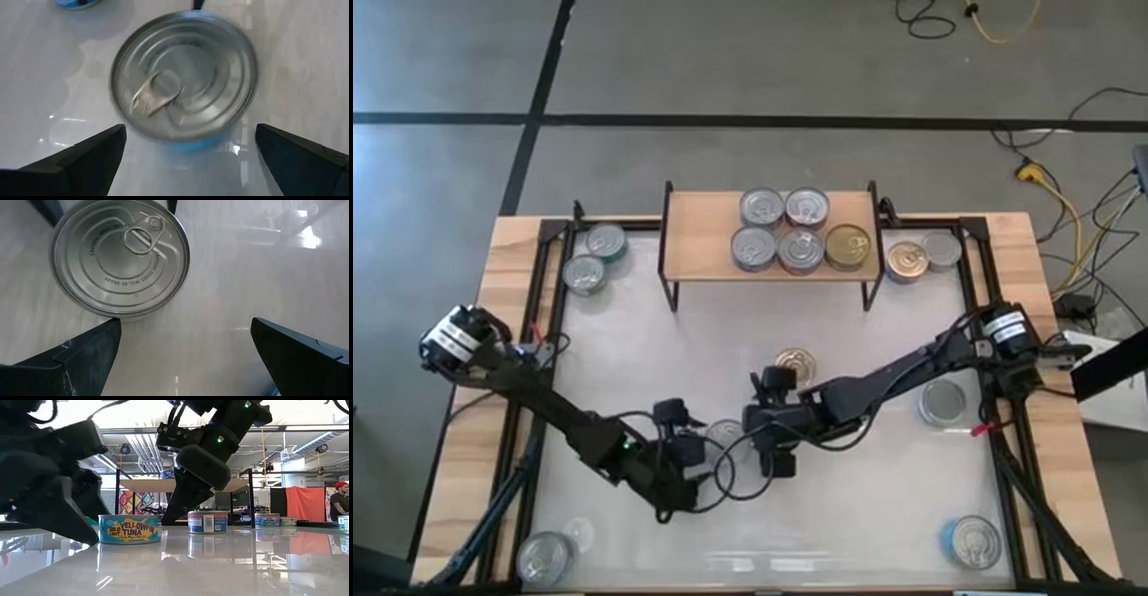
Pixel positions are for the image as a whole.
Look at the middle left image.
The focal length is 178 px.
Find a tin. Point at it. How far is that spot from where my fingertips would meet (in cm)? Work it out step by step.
Where the fingertips would meet: pixel (191, 328), depth ≈ 10.9 cm
Tin: pixel (120, 257), depth ≈ 11.5 cm
Forward = object depth − fingertip depth = 11.5 − 10.9 = 0.6 cm
Right of the fingertips ≈ -4.5 cm
Down from the fingertips ≈ -4.5 cm
Straight-line distance = √(forward² + right² + down²) = √(0.6² + (-4.5)² + (-4.5)²) = 6.4 cm
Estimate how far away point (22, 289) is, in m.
0.12
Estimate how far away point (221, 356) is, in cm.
14.1
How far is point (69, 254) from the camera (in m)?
0.11
